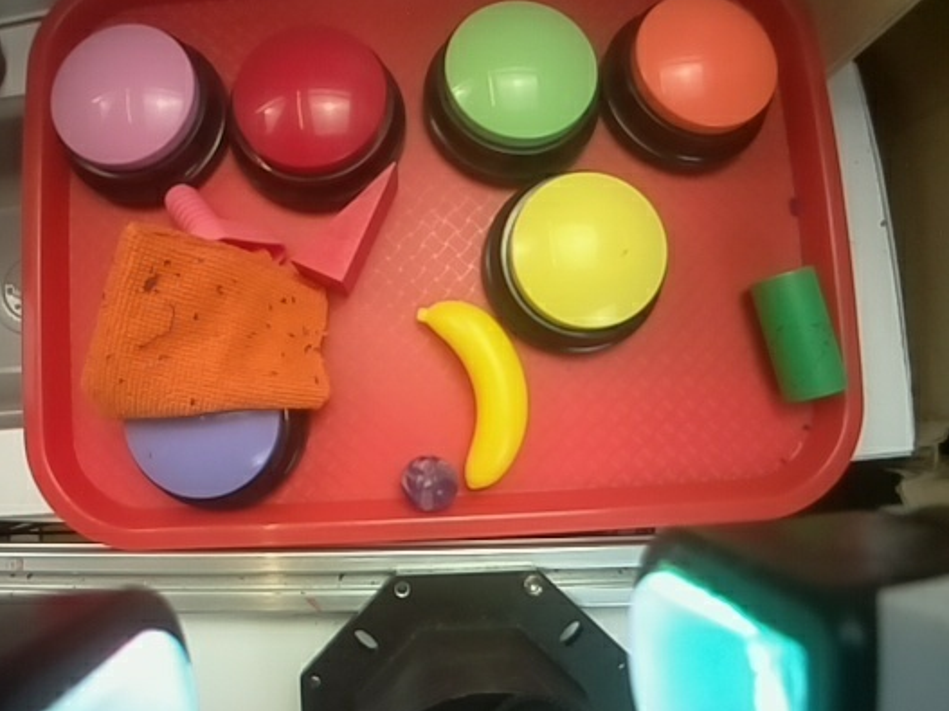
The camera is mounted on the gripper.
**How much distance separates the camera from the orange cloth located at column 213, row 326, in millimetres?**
I'd say 234 millimetres.

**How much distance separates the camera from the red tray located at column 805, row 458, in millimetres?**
I'd say 289 millimetres.

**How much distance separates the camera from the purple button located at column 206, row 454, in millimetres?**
I'd say 259 millimetres.

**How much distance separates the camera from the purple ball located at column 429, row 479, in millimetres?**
I'd say 268 millimetres.

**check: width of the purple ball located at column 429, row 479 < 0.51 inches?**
no

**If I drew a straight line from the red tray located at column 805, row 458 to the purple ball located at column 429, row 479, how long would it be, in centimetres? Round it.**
Somewhere around 19 centimetres.

